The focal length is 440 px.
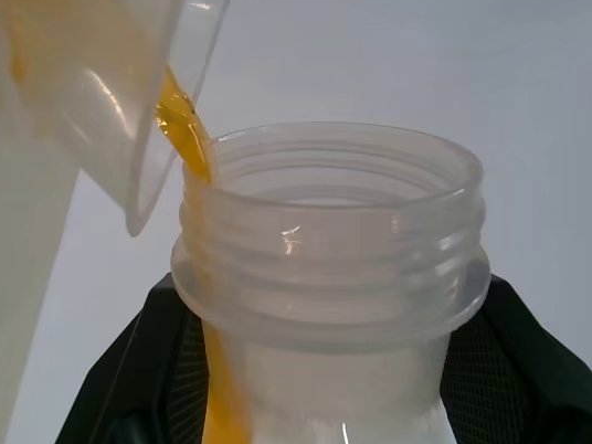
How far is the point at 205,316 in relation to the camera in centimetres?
7.0

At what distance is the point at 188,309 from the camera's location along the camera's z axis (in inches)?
2.74

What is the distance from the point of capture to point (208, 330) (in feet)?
0.232

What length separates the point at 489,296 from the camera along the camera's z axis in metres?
0.075

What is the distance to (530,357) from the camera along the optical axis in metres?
0.066

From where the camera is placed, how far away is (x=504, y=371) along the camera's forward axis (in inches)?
2.67

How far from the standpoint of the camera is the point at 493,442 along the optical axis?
6.9 cm
